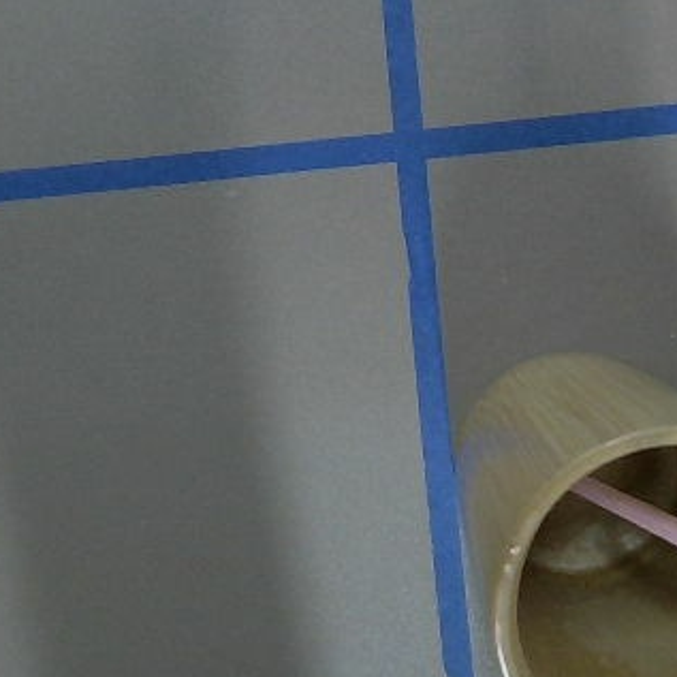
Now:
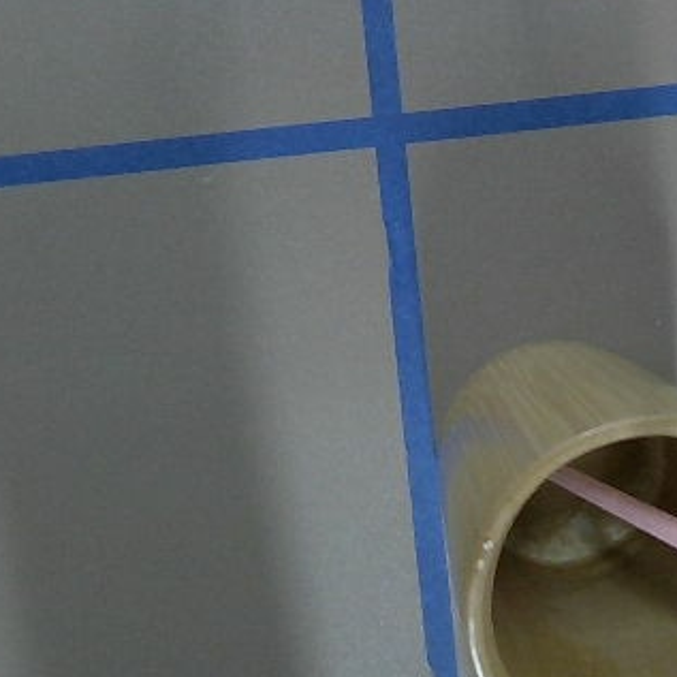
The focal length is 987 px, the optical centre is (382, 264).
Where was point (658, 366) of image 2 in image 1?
[674, 377]
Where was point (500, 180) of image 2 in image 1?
[518, 195]
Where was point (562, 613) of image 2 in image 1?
[579, 620]
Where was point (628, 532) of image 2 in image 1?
[645, 540]
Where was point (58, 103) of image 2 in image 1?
[87, 117]
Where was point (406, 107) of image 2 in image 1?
[427, 124]
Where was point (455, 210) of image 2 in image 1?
[474, 224]
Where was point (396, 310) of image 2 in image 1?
[415, 322]
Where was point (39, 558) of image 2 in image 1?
[63, 563]
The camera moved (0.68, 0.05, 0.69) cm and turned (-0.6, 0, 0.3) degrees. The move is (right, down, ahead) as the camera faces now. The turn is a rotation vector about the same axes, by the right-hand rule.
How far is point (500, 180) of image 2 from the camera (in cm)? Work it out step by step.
Same point in image 1: (518, 195)
Lens distortion: small
Corrected for the turn = (518, 195) rotated by (0.6, 0, -0.3) degrees = (518, 184)
Disparity in x = 518 - 500 = 18 px
Pixels from centre = 518 - 382 = 136 px
Depth = (focal length × move right - pixels from centre × move ahead) / disparity = (987 × 0.68 - 136 × 0.69) / 18 = (671.16 - 93.84) / 18 = 577.32 / 18 = 32.1 cm
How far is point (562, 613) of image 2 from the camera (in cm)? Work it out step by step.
Same point in image 1: (579, 620)
Lens distortion: small
Corrected for the turn = (579, 620) rotated by (0.6, 0, -0.3) degrees = (580, 607)
Disparity in x = 580 - 562 = 18 px
Pixels from centre = 580 - 382 = 198 px
Depth = (focal length × move right - pixels from centre × move ahead) / disparity = (987 × 0.68 - 198 × 0.69) / 18 = (671.16 - 136.62) / 18 = 534.54 / 18 = 29.7 cm
